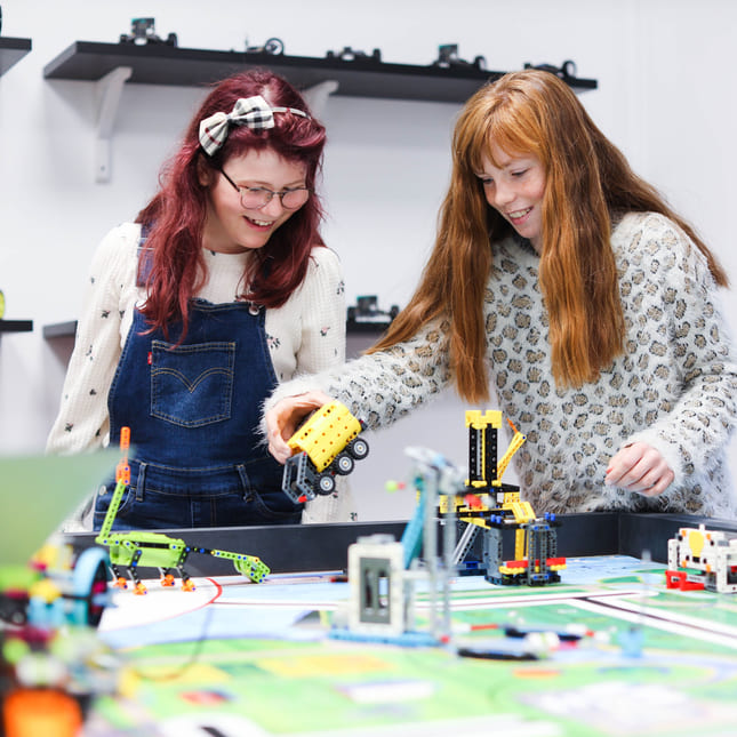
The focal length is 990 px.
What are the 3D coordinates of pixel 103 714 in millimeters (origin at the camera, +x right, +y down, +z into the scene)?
(-167, 218, 623)

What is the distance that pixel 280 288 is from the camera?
5.22 feet

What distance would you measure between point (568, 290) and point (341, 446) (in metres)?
0.48

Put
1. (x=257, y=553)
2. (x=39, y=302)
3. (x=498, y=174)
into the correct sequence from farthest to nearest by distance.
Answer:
(x=39, y=302)
(x=498, y=174)
(x=257, y=553)

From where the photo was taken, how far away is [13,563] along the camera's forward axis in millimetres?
736

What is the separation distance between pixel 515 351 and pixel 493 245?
187 millimetres

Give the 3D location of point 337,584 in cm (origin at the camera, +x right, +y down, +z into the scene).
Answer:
(-4, 25, 116)

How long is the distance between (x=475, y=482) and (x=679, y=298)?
0.50 m

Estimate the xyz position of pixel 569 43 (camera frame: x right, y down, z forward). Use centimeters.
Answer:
(60, -96, 293)

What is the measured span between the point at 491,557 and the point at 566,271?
51 cm

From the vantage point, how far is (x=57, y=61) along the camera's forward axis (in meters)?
2.26

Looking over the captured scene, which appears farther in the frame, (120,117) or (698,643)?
(120,117)

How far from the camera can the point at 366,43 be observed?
8.85 ft

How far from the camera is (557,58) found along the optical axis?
291 cm

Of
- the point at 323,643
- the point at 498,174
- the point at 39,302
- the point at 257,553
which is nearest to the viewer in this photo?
the point at 323,643

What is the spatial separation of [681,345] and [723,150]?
1.50 metres

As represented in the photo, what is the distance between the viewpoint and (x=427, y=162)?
9.05 feet

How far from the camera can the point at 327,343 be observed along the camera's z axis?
1.63m

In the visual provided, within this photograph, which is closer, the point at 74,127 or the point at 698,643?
the point at 698,643

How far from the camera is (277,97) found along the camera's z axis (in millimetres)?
1542

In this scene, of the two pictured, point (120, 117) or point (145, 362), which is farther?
point (120, 117)

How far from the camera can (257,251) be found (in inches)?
64.4

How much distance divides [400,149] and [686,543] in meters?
1.78
